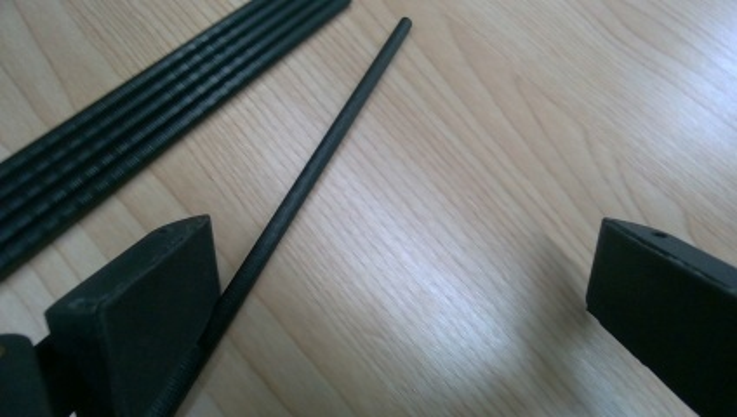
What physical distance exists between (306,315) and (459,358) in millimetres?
39

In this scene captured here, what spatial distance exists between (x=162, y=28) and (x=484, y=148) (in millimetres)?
112

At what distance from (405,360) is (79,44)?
13.9 centimetres

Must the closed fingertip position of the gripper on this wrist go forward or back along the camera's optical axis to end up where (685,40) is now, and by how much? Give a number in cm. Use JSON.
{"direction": "forward", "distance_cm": 1.9}

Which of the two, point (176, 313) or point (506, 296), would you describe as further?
point (506, 296)

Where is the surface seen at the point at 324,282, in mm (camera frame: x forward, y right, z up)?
(97, -11, -19)

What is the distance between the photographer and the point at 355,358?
0.091 metres

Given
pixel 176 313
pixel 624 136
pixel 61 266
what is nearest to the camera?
pixel 176 313

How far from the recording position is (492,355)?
0.305ft

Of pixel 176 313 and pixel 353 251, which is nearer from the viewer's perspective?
pixel 176 313

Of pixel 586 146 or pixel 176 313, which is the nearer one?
pixel 176 313

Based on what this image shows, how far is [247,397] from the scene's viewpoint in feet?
0.287

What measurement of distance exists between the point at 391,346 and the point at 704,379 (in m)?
0.058

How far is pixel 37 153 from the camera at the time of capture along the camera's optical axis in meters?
0.103

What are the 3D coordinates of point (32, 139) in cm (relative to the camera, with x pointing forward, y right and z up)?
(10.8, -9.7, 2.0)

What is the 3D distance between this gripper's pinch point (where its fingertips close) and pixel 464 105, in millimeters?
45

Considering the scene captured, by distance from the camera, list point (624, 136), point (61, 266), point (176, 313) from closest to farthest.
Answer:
1. point (176, 313)
2. point (61, 266)
3. point (624, 136)

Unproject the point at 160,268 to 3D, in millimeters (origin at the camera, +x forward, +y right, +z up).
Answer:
(63, -35, -10)

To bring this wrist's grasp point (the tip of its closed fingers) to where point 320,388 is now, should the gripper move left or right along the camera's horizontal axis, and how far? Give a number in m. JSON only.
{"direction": "left", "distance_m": 0.020}

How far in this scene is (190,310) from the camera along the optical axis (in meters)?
0.072

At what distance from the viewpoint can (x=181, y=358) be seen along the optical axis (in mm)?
70

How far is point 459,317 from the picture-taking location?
96mm

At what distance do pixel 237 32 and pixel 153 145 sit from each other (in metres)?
0.046

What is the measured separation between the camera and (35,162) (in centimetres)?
10.2

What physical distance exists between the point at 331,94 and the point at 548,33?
7.9 centimetres

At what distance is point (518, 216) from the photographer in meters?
0.106

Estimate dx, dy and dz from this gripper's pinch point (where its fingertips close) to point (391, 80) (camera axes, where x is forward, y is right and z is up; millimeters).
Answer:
(8, -1, 47)
